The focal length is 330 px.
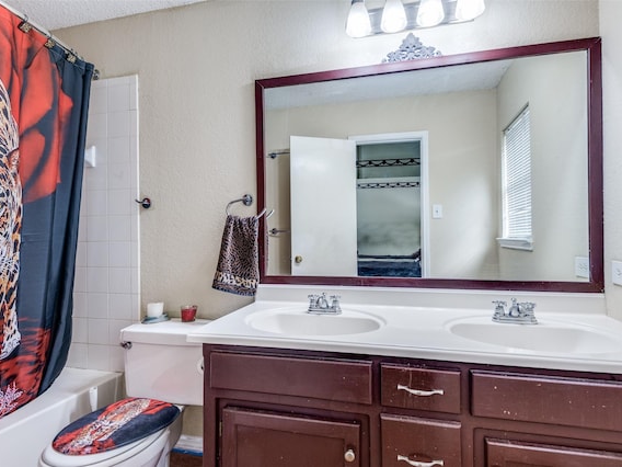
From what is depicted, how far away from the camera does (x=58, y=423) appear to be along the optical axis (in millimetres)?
1506

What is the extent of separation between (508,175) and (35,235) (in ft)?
6.77

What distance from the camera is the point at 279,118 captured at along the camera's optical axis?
64.3 inches

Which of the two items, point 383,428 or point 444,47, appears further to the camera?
point 444,47

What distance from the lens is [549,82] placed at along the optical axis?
52.1 inches

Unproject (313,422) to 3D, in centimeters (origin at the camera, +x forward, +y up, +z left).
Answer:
(101, -58, -1)

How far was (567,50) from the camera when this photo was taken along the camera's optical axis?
4.20 ft

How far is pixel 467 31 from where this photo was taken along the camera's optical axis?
1.40 meters

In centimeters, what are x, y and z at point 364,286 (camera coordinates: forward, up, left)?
(151, -24, -25)

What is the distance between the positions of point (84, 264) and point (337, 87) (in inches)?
64.9

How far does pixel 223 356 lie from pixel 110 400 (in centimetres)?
105

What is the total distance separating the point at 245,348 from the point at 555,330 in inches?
43.4

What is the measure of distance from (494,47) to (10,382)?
247 centimetres

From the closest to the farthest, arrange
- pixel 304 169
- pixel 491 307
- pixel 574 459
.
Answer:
pixel 574 459 < pixel 491 307 < pixel 304 169

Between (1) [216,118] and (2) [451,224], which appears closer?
(2) [451,224]

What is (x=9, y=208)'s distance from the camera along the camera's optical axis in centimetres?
139

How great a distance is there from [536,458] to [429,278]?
71cm

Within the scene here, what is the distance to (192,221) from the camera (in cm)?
175

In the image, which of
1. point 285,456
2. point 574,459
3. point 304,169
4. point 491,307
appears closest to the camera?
point 574,459

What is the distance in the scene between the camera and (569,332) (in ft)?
3.76

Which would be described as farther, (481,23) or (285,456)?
(481,23)

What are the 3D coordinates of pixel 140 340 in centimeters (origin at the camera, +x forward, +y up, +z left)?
(155, -49, 77)

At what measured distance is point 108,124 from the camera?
1864 mm
